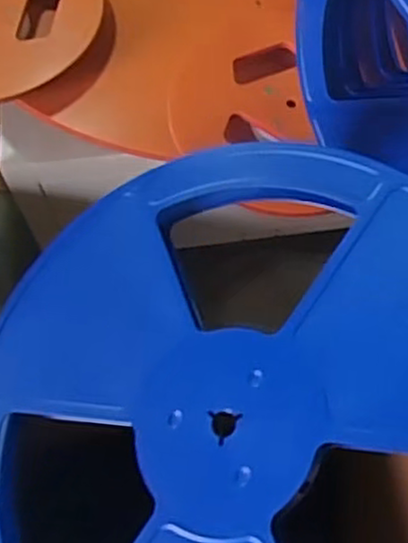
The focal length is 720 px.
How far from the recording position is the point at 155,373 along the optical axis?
40.2cm

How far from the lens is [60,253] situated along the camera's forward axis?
0.451 meters

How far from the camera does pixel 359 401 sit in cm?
35.3

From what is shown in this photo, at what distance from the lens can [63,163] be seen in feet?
2.914

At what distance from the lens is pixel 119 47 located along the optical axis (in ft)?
2.706

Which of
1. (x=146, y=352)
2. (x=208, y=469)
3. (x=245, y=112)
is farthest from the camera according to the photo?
(x=245, y=112)

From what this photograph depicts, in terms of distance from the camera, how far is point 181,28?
2.734 feet

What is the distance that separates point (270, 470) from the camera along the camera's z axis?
0.358 meters

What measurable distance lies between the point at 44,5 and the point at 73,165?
0.637ft

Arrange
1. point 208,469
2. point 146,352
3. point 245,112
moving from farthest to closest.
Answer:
1. point 245,112
2. point 146,352
3. point 208,469

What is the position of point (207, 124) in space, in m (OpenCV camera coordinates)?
(0.004, -0.159, 0.763)

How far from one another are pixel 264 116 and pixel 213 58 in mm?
106

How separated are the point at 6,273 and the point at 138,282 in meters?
0.920

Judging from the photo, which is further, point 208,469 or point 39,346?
point 39,346

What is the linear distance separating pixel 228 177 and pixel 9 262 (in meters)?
0.951

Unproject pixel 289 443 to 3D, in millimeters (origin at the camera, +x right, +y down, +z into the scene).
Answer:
(42, 83, 360)

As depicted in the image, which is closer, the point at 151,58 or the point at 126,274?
the point at 126,274

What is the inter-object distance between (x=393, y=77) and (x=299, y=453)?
33.4 centimetres

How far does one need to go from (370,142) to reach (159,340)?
225 mm

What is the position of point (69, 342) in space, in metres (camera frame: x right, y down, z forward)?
(-0.078, 0.040, 0.429)

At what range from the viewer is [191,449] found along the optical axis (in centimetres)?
37.7

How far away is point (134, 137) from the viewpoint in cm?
77.5
